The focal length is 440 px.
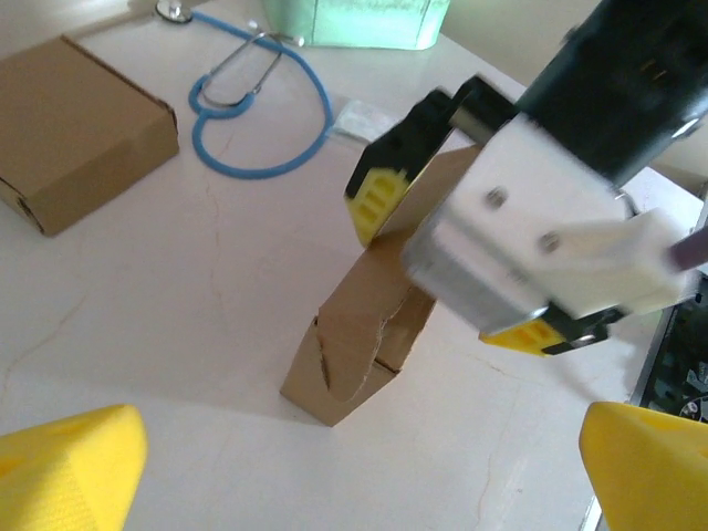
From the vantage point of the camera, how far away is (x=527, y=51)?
683 millimetres

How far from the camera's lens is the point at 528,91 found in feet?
0.582

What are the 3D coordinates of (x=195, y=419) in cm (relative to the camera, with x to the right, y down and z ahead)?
(-12.0, 11.7, 32.5)

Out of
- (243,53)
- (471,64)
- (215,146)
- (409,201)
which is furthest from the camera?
(471,64)

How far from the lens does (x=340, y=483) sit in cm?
32.3

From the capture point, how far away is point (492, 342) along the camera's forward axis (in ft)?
0.780

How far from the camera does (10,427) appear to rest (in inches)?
11.77

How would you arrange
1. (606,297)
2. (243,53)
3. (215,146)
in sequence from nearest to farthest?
(606,297), (215,146), (243,53)

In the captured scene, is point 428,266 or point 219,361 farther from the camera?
point 219,361

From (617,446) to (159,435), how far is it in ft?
1.035

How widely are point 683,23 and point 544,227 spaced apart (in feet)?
0.270

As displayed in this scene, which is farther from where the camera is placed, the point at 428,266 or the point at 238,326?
the point at 238,326

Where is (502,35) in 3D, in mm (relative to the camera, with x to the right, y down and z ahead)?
(238, -367, 692)

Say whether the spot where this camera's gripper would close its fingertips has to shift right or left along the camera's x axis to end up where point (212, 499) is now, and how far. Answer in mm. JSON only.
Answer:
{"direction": "left", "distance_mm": 100}

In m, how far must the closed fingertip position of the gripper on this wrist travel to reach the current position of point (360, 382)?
0.137

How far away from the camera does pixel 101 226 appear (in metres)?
0.393

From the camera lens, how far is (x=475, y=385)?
0.386 metres

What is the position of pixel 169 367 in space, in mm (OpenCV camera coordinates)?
(-146, 81, 341)

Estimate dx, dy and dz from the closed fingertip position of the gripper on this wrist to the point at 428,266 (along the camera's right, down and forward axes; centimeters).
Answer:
(2.1, -3.5, 3.9)

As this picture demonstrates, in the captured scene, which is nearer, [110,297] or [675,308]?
[110,297]

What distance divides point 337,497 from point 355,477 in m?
0.019

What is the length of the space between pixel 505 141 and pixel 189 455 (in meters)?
0.298

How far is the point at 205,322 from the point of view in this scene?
1.200 feet

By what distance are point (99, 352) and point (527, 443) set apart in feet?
1.173

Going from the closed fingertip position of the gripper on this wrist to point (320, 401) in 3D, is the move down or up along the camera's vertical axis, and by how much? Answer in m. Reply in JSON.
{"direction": "down", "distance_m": 0.062}

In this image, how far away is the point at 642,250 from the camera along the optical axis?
0.356ft

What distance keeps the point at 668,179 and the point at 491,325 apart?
68.8 cm
